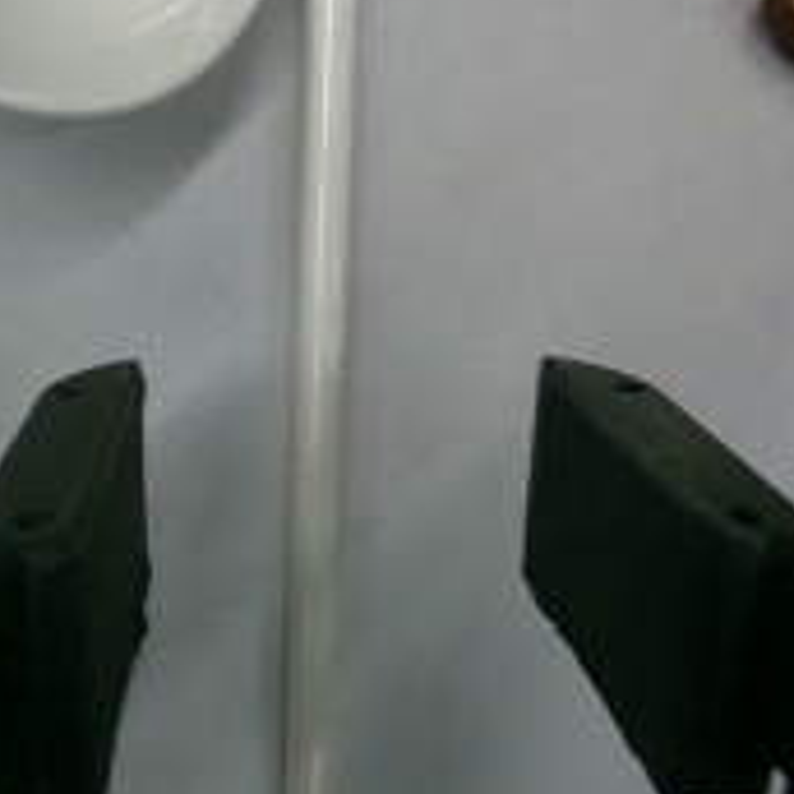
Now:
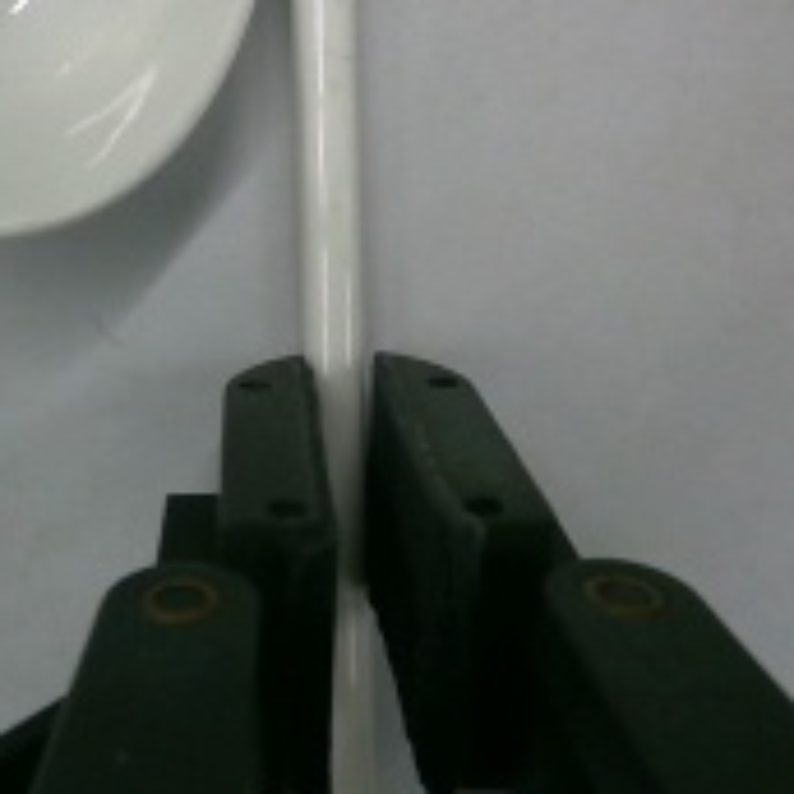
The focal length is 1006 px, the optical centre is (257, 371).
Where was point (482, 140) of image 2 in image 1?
[455, 98]
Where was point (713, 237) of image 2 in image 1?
[640, 193]
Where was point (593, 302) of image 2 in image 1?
[540, 237]
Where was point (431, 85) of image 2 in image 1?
[416, 49]
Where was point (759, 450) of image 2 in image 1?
[672, 371]
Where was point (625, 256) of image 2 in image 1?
[568, 202]
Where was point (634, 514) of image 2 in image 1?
hidden
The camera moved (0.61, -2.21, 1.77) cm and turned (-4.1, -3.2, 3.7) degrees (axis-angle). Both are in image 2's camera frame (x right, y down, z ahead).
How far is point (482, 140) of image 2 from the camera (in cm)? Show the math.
In image 1: (455, 98)
Lens distortion: small
With the camera's turn undone = (455, 98) rotated by (4.1, 3.2, -3.7) degrees = (498, 0)
Disparity in y = 0 - 140 = -140 px
Pixels from centre = 0 - 371 = -371 px
Depth = (focal length * move down - pixels from centre * move ahead) / disparity = (1006 * (-2.21) - (-371) * 1.77) / (-140) = (-2223.26 - (-656.67)) / (-140) = -1566.59 / (-140) = 11.2 cm
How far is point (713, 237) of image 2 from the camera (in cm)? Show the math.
In image 1: (640, 193)
Lens distortion: small
With the camera's turn undone = (640, 193) rotated by (4.1, 3.2, -3.7) degrees = (697, 85)
Disparity in y = 85 - 237 = -152 px
Pixels from centre = 85 - 371 = -286 px
Depth = (focal length * move down - pixels from centre * move ahead) / disparity = (1006 * (-2.21) - (-286) * 1.77) / (-152) = (-2223.26 - (-506.22)) / (-152) = -1717.04 / (-152) = 11.3 cm
